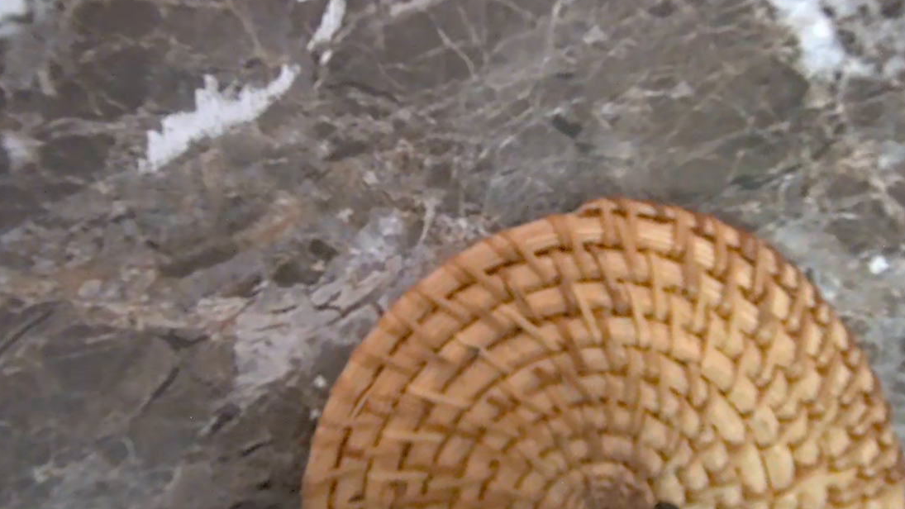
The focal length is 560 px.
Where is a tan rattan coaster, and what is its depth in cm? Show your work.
Pixel: (613, 361)
Edges: (311, 457), (900, 457)
Apparent span = 900 - 311 = 589 px
Actual span ≈ 10.2 cm
Depth = focal length · actual span / apparent span = 560 · 10.2 / 589 = 9.7 cm
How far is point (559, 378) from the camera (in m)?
0.09
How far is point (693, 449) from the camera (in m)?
0.10
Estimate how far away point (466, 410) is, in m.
0.09
